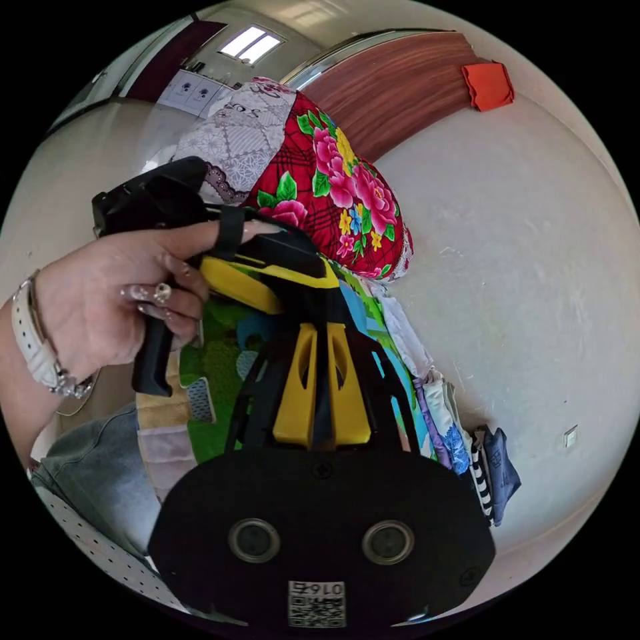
How much larger is the depth of the surface at (438,202) than that of the surface at (285,410)? Answer: about 975 millimetres
In three-dimensional space, how far apart are the surface at (438,202) and the surface at (347,429)? Answer: about 1591 millimetres
what depth is the surface at (316,181) at Answer: about 435 millimetres
